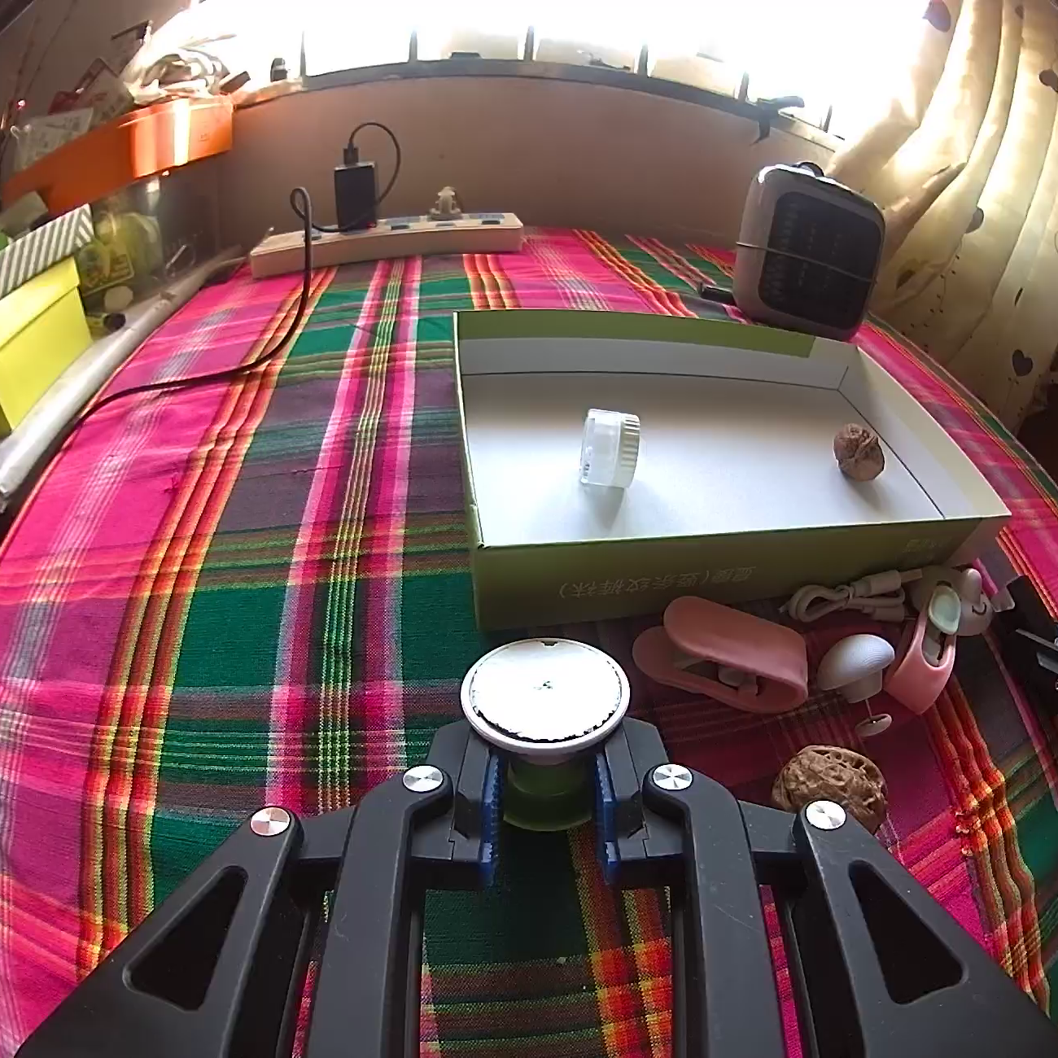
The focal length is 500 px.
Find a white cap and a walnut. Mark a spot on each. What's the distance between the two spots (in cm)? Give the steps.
White cap: at (608, 456), depth ≈ 16.4 cm
Walnut: at (820, 773), depth ≈ 9.5 cm
Difference in the image plane ≈ 9.3 cm
Depth difference = 16.4 - 9.5 = 6.9 cm
Straight-line distance = √(difference in the image plane² + depth difference²) = √(9.3² + 6.9²) = 11.6 cm
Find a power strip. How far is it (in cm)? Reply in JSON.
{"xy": [477, 233], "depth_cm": 37.7}
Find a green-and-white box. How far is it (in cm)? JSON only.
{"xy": [739, 504], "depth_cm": 18.6}
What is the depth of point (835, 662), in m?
0.124
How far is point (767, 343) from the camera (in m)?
0.238
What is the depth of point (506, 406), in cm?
21.3
